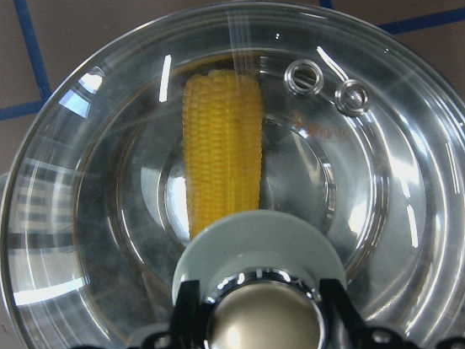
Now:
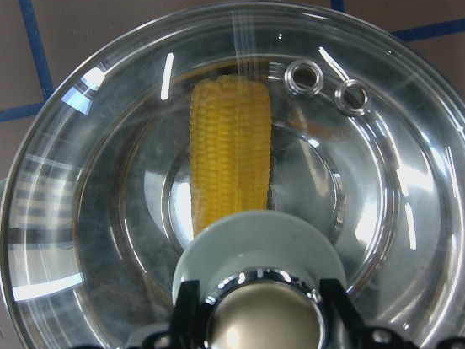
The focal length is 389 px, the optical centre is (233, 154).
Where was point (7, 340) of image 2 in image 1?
[10, 335]
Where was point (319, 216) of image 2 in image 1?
[312, 206]
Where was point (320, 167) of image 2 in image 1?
[312, 159]
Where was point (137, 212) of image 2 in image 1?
[134, 205]
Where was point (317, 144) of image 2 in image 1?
[307, 136]
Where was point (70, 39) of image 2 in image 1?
[65, 38]
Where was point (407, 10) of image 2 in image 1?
[394, 3]
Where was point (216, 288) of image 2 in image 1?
moved
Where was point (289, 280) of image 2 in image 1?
moved
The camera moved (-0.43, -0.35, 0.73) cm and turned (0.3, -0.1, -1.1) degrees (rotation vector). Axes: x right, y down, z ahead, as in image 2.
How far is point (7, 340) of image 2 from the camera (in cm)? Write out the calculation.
Same point in image 1: (10, 335)
Lens distortion: small
Corrected for the turn = (10, 335) rotated by (-0.3, 0.1, 1.1) degrees = (7, 333)
Parallax in y = 333 - 340 = -7 px, too small to triangulate
Estimated depth ≈ 36.0 cm
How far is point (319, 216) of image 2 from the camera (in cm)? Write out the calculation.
Same point in image 1: (312, 206)
Lens distortion: small
Corrected for the turn = (312, 206) rotated by (-0.3, 0.1, 1.1) degrees = (312, 210)
Parallax in x = 312 - 319 = -7 px, too small to triangulate
Estimated depth ≈ 28.8 cm
